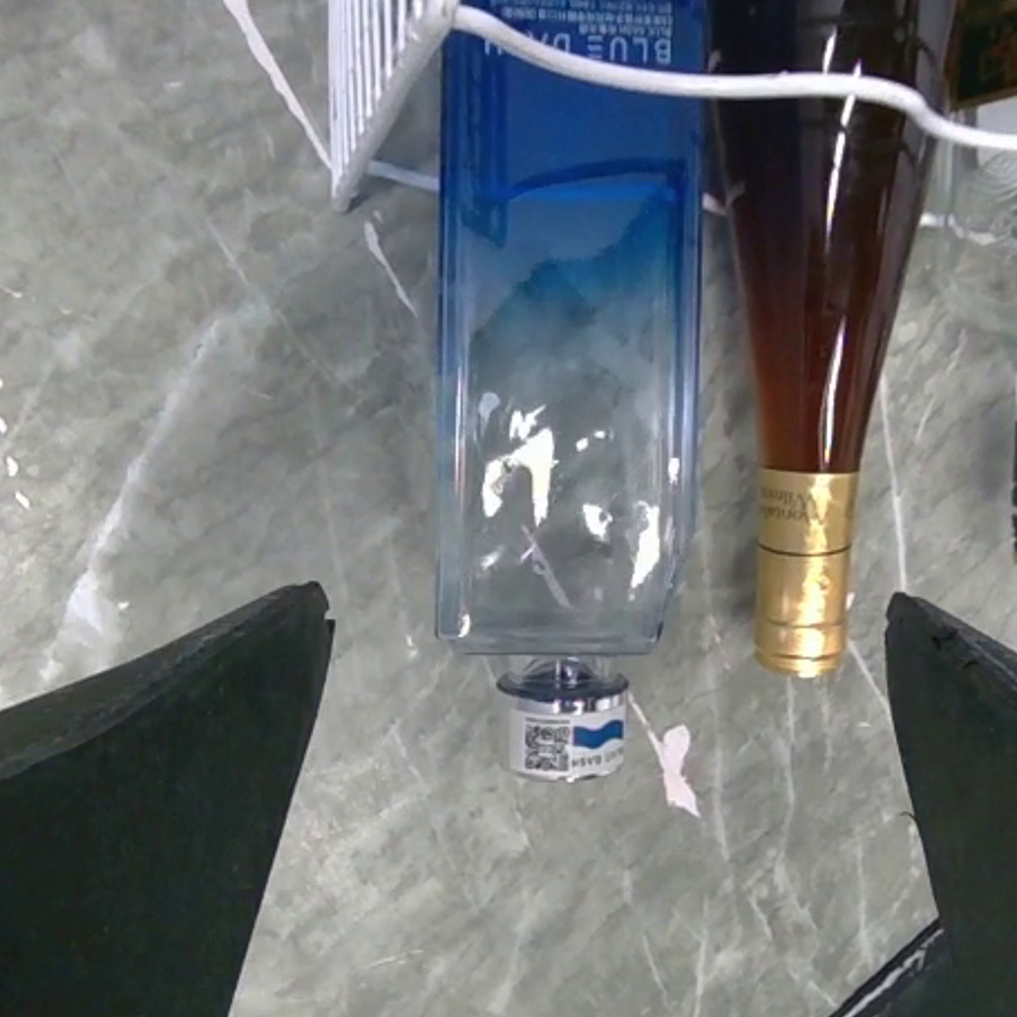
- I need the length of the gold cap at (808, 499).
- 6.1cm
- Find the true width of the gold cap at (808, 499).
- 2.7cm
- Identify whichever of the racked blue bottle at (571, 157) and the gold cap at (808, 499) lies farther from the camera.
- the gold cap
